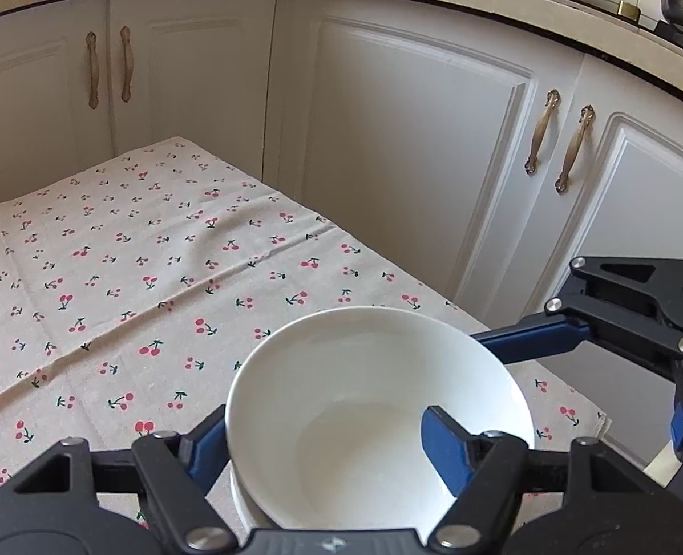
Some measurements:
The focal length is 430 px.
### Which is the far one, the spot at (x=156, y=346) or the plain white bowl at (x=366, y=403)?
The spot at (x=156, y=346)

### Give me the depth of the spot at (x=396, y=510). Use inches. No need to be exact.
About 6 in

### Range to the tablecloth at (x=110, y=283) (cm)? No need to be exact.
About 32 cm

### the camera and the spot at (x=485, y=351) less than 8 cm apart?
No

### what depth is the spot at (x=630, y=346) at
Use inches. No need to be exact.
About 5 in

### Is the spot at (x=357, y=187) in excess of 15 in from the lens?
Yes

